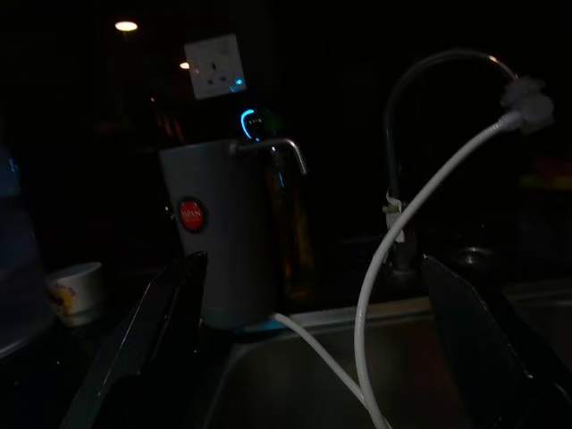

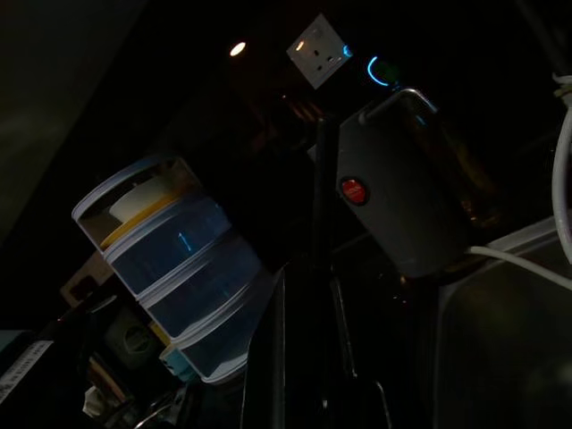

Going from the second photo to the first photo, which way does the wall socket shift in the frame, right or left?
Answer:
left
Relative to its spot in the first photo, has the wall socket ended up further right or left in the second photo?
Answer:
right
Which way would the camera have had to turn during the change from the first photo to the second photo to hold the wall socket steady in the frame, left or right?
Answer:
right
